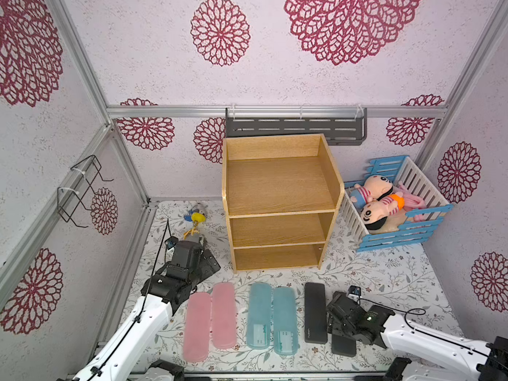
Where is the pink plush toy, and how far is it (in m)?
(411, 201), 1.052 m
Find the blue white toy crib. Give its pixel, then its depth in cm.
(395, 203), 99.7 cm
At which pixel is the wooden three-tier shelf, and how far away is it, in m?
(283, 196), 0.805 m
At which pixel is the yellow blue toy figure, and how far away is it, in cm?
(194, 214), 113.1 cm
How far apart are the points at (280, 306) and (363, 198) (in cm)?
54.6
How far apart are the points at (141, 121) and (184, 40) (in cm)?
33.5
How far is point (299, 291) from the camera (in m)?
0.954
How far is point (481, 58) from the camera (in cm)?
80.8
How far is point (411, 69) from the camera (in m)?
0.870
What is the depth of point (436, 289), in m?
0.970
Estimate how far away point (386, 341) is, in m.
0.581
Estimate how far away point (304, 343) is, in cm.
84.4
